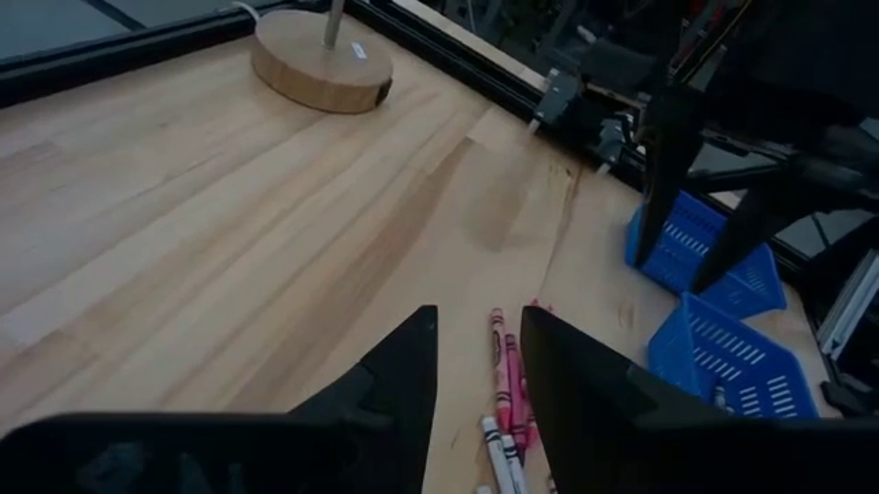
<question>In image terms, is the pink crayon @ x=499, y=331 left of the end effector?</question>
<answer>No.</answer>
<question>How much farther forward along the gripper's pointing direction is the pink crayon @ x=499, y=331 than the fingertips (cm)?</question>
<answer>19 cm along the approach axis.</answer>
